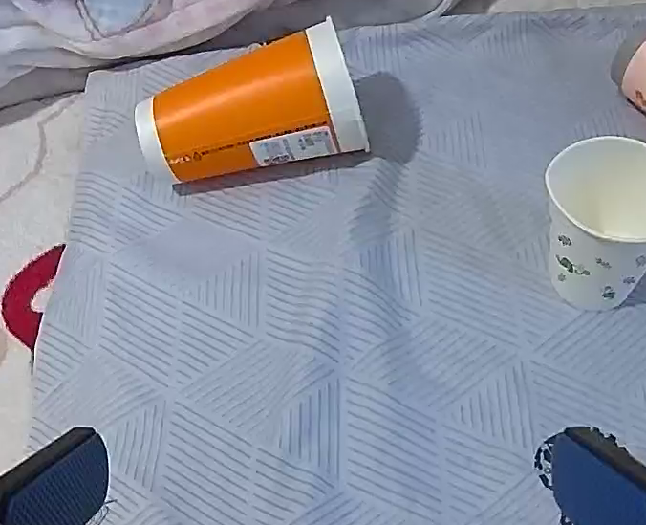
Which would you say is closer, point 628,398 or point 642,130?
point 628,398

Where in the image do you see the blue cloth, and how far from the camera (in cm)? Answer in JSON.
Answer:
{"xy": [313, 348], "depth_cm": 37.9}

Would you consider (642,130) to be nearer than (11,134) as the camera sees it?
Yes

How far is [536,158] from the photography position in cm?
43.8

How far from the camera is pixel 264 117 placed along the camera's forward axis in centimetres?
40.8

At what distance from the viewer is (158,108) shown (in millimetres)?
421

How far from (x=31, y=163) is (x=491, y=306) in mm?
358

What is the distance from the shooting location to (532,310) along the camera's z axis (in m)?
0.380

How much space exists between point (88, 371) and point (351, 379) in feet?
0.505

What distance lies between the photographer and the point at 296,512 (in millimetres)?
331

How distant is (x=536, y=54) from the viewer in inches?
19.33

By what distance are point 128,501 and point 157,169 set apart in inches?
7.83

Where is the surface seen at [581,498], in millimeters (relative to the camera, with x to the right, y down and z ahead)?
(49, 45, 124)

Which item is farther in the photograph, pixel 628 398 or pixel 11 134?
pixel 11 134

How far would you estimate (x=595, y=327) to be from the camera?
370mm

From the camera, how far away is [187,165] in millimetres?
427

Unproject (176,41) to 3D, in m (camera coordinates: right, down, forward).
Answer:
(-0.108, -0.163, 0.503)

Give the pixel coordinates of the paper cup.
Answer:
(615, 218)

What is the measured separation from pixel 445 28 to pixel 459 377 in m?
0.271
